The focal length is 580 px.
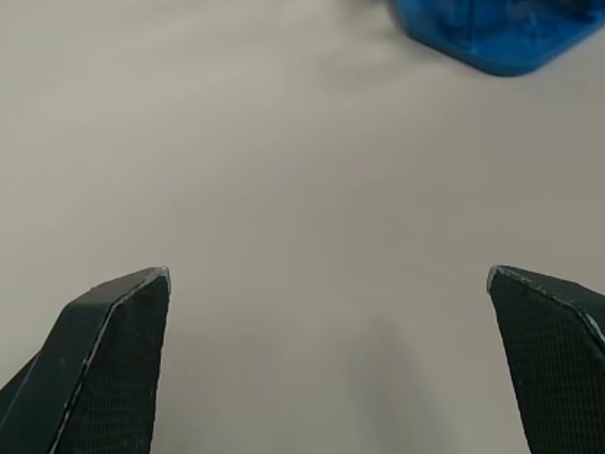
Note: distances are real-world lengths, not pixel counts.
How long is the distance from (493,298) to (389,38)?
0.197 metres

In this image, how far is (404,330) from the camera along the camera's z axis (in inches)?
6.04

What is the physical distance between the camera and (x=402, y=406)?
5.40 inches

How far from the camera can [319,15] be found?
0.299m

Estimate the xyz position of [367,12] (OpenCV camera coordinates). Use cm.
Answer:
(3.2, -10.8, 29.4)

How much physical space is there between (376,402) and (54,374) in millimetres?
91

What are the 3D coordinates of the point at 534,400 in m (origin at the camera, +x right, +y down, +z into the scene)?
(0.035, 0.026, 0.088)

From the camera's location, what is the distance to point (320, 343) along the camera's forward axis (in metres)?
0.152

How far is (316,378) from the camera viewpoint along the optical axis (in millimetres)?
145

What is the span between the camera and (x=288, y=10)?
308mm

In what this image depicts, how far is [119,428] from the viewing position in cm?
7.2

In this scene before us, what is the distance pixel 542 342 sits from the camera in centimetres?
8.5

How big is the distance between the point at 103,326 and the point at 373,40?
235 millimetres

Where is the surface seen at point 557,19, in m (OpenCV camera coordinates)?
(0.108, -0.088, 0.251)

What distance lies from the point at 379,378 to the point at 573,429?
7.1cm

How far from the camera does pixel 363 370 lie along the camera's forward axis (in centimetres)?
14.6
